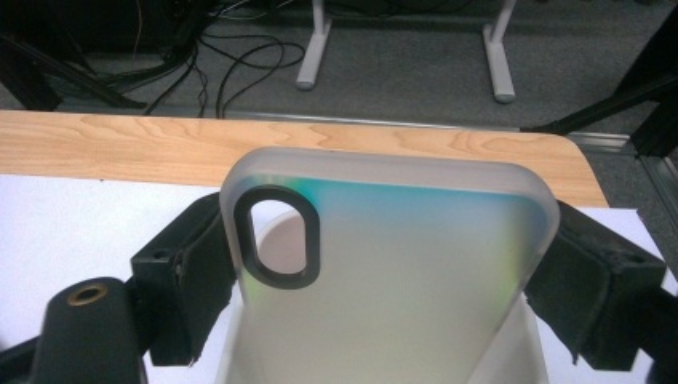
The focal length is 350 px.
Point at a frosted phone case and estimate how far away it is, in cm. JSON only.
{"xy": [432, 228], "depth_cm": 7.0}
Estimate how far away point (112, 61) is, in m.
1.431
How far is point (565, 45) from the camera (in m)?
1.509
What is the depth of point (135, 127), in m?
0.339
